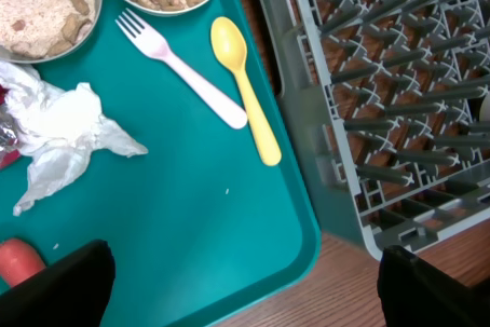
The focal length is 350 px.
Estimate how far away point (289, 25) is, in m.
0.308
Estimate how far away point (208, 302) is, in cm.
36.3
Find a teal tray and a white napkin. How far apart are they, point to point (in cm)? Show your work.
Teal tray: pixel (214, 245), depth: about 36.3 cm
White napkin: pixel (67, 130), depth: about 30.5 cm
Gap in the image plane: about 17.1 cm
Depth gap = 36.3 - 30.5 = 5.8 cm
Total distance = sqrt(gap in the image plane^2 + depth gap^2) = sqrt(17.1^2 + 5.8^2) = 18.1 cm
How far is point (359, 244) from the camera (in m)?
0.306
